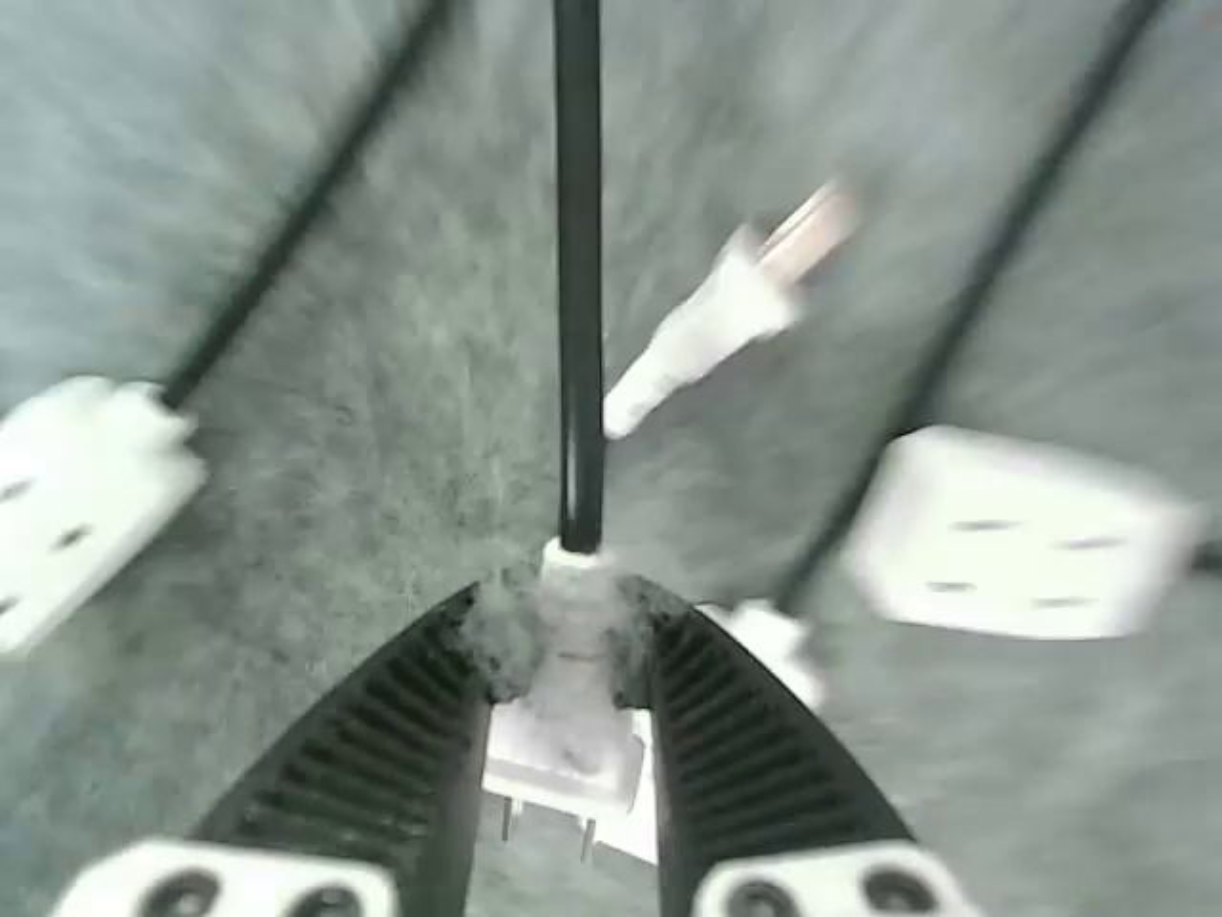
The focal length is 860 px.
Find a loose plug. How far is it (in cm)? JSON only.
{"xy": [736, 325], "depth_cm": 13.3}
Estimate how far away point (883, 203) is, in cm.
14.0
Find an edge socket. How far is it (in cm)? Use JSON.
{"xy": [77, 501], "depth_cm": 14.3}
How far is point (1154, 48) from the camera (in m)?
0.130
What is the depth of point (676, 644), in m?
0.117
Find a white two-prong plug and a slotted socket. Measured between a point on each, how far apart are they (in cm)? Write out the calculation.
White two-prong plug: pixel (566, 736), depth ≈ 11.8 cm
Slotted socket: pixel (1012, 532), depth ≈ 13.9 cm
Difference in the image plane ≈ 7.5 cm
Depth difference = 13.9 - 11.8 = 2.1 cm
Total distance = √(difference in the image plane² + depth difference²) = √(7.5² + 2.1²) = 7.8 cm
